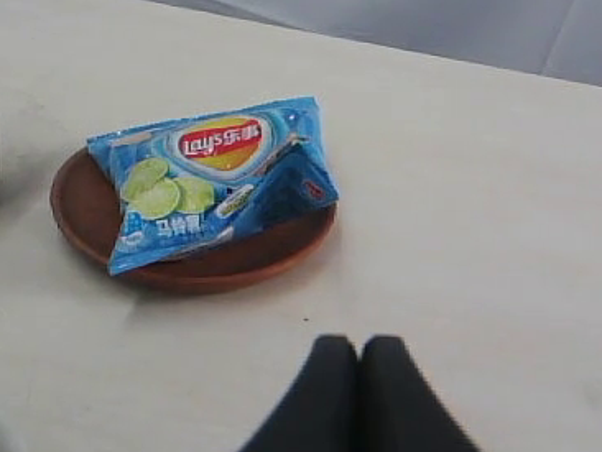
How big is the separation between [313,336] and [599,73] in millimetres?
640

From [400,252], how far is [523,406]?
116 millimetres

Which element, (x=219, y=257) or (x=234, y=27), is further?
(x=234, y=27)

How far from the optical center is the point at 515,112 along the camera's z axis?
0.608 meters

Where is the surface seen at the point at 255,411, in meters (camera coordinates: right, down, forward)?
(-0.019, 0.078, 0.345)

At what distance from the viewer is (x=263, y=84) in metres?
0.597

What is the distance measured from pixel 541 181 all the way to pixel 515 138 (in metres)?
0.056

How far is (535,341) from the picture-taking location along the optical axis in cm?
39.9

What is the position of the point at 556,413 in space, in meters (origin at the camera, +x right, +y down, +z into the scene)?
(0.114, 0.084, 0.363)

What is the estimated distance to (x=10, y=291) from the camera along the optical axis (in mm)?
387

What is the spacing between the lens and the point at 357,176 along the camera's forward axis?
19.98 inches

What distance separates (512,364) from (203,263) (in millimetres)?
158

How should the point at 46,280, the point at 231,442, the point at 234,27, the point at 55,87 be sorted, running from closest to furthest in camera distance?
the point at 231,442 → the point at 46,280 → the point at 55,87 → the point at 234,27

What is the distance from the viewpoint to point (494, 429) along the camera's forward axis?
35.1cm

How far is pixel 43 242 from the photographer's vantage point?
0.419 meters

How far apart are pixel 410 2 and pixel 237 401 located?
68.1 centimetres

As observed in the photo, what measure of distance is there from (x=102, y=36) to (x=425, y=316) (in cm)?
36.2

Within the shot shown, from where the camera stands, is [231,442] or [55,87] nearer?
[231,442]

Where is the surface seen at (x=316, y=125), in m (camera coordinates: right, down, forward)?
(0.008, -0.053, 0.429)

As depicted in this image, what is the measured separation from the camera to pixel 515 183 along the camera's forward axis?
0.522 meters

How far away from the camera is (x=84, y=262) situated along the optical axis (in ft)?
1.346

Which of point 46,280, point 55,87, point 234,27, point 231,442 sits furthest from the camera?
point 234,27

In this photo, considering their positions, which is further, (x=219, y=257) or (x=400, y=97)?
(x=400, y=97)
